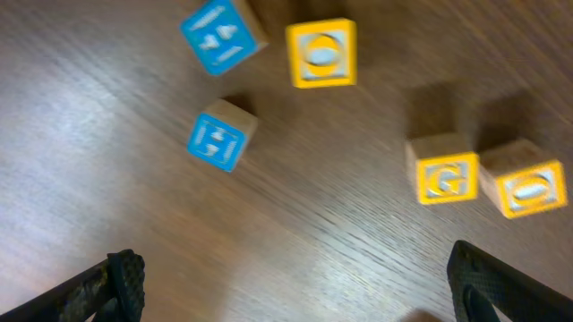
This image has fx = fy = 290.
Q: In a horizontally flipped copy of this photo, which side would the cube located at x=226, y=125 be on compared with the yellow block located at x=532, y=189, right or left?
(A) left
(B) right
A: B
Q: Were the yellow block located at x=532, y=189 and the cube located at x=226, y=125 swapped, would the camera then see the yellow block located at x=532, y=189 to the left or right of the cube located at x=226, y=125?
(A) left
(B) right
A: A
